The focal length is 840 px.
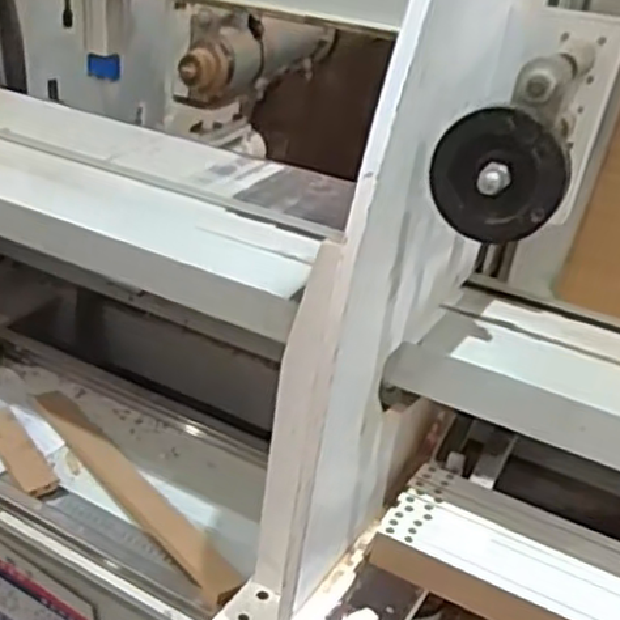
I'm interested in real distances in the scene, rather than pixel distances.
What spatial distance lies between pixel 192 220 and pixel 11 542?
41.9cm

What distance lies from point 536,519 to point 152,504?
0.408 m

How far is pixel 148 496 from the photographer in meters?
0.934

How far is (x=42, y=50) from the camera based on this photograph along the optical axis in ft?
4.023

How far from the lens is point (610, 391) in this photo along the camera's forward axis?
0.674 metres

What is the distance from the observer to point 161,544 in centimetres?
85.7

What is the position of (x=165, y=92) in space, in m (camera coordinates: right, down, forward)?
(-0.231, -0.329, 1.371)

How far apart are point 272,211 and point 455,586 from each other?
409mm

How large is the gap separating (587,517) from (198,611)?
45.6cm

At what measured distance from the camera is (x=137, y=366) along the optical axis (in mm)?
1302

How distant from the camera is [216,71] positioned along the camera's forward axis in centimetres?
130.4

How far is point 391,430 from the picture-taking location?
0.742 m

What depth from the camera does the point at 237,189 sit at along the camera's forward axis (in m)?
0.920

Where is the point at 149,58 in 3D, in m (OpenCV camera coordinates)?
(-0.257, -0.383, 1.384)

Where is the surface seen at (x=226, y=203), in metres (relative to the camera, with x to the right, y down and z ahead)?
(-0.089, -0.106, 0.901)

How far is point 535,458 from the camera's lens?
0.957 meters

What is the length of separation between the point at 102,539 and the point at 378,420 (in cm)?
36.3
